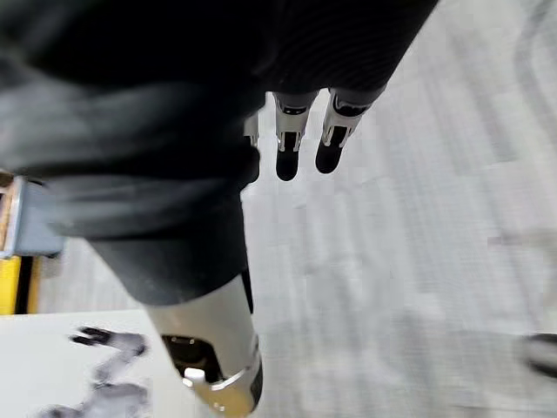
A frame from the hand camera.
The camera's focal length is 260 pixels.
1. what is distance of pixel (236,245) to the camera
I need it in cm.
Approximately 7.1 cm.
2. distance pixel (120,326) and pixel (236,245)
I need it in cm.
Approximately 81.7 cm.
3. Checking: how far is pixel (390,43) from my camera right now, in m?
Approximately 0.071 m.
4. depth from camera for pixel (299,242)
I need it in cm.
Approximately 70.4 cm.
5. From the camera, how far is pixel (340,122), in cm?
Approximately 13.8 cm.
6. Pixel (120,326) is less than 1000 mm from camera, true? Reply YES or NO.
YES.
